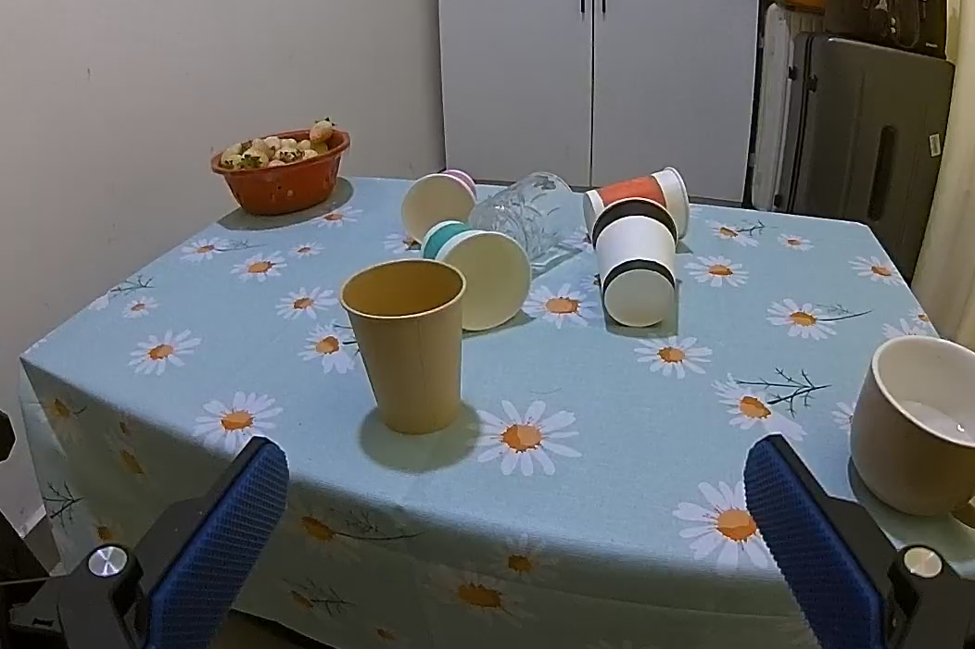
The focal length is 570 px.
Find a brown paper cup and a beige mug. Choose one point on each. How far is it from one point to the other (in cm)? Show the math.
Brown paper cup: at (398, 346), depth ≈ 29.4 cm
Beige mug: at (933, 459), depth ≈ 21.2 cm
Difference in the image plane ≈ 27.1 cm
Depth difference = 29.4 − 21.2 = 8.2 cm
Straight-line distance = √(difference in the image plane² + depth difference²) = √(27.1² + 8.2²) = 28.3 cm
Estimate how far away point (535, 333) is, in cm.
42.5
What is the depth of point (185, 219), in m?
0.912
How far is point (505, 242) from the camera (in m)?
0.416
